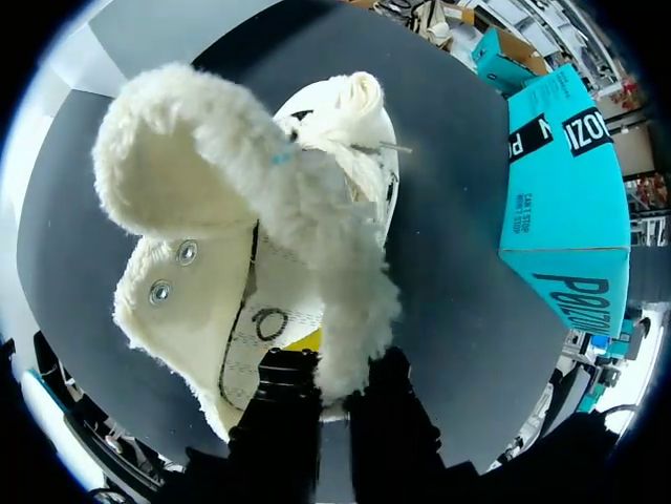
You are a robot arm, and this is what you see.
At what distance from the camera does the spot at (411, 154) appear? [inches]
Answer:
6.9 inches
does the spot at (304, 59) sit closer to the lens than the spot at (516, 290) does
Yes or no?
Answer:
yes
How far away does the spot at (453, 97) sit from the point where this was shot? [inches]
Answer:
7.5 inches
